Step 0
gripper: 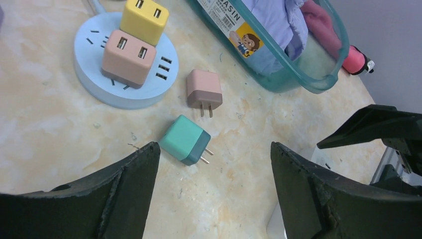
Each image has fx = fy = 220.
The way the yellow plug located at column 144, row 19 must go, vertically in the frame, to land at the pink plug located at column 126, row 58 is down.
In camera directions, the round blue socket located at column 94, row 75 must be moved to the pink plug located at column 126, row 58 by 42 mm right, 9 mm up and 26 mm back.
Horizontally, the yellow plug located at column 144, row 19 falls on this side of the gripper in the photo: left
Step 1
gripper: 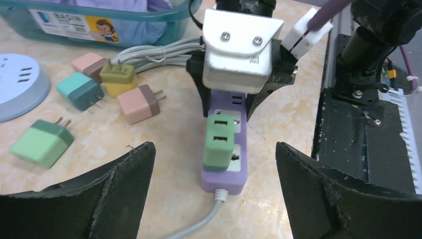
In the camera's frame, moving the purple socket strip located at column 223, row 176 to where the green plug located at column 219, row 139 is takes 4 mm left, 41 mm up and 25 mm back.
